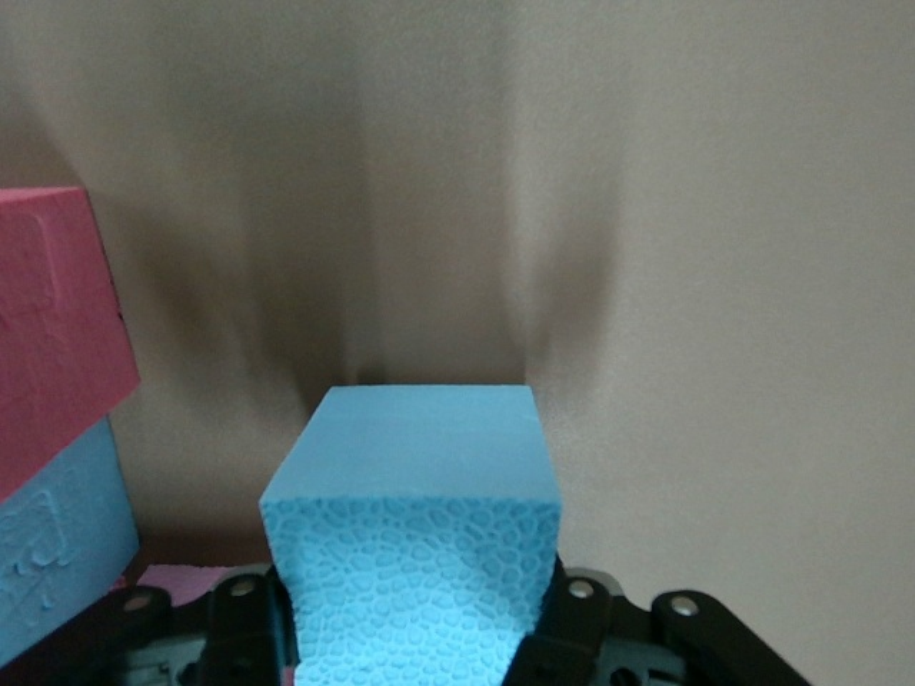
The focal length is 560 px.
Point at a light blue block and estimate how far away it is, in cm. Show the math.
Position in the image: (411, 506)
Opposite edges: (268, 535), (556, 535)
Apparent size = 556 - 268 = 288 px
True size ≈ 5.9 cm
Depth = focal length · true size / apparent size = 560 · 5.9 / 288 = 11.5 cm
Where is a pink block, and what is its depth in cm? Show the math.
Position in the image: (67, 368)
Opposite edges: (69, 189), (69, 443)
Apparent size = 443 - 189 = 254 px
True size ≈ 6.5 cm
Depth = focal length · true size / apparent size = 560 · 6.5 / 254 = 14.3 cm
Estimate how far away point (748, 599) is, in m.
0.202
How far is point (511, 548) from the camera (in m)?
0.114
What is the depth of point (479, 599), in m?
0.119
